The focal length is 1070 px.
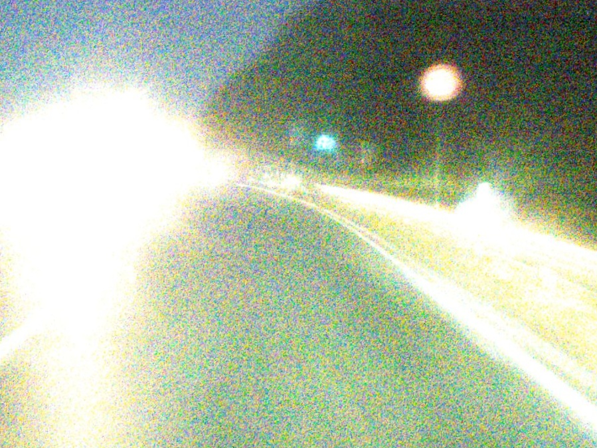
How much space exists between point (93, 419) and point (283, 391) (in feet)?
4.50

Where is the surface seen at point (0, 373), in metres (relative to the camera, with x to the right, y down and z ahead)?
(-2.24, 1.07, 8.14)

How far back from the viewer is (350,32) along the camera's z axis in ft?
62.4

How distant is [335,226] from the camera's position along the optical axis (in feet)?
63.8

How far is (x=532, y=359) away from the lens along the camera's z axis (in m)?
8.85

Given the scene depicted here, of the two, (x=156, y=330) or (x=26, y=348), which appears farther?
(x=156, y=330)

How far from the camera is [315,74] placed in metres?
19.2

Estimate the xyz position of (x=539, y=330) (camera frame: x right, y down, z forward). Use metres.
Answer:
(2.17, 0.91, 9.67)

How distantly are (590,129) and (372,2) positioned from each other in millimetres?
8826

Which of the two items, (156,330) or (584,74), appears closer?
(156,330)

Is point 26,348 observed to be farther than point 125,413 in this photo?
Yes

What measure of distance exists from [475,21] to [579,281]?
31.2 feet

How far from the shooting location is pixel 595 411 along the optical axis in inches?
274

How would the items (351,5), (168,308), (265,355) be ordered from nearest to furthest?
(265,355), (168,308), (351,5)

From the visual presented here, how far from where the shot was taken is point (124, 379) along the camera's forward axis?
303 inches

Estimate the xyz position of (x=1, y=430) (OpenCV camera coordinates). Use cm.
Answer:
(-173, 114, 633)

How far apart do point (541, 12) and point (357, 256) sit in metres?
5.25

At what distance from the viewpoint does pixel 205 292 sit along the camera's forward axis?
44.7 feet

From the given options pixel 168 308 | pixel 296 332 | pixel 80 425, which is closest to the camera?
pixel 80 425

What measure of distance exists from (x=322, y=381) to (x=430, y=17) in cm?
1223

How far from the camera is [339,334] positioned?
10124 mm

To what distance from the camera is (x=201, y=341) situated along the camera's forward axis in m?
9.80

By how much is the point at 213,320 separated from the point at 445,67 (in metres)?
9.54
